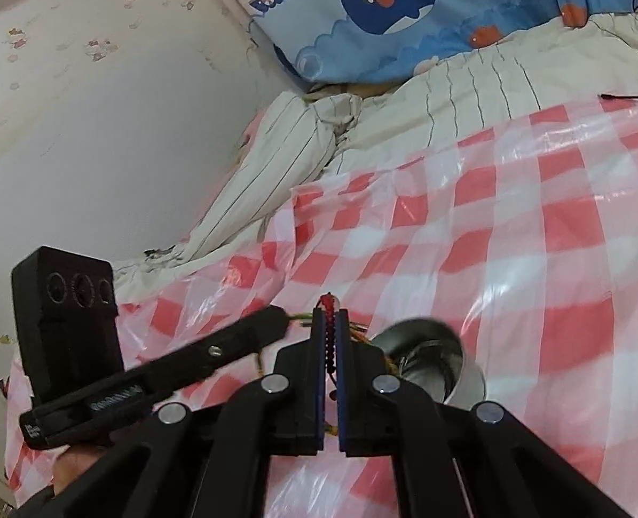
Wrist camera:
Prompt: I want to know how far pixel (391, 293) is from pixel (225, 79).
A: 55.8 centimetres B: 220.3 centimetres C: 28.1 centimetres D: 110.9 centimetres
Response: D

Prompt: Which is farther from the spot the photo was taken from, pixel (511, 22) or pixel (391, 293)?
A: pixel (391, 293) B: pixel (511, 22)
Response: B

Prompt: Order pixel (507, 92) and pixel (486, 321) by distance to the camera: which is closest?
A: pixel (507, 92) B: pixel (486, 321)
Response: B

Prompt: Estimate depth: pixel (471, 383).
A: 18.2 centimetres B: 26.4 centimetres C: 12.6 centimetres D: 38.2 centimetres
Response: A

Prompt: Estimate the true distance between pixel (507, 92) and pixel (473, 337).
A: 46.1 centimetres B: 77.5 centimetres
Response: A

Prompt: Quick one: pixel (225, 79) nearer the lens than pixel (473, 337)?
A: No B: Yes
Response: A

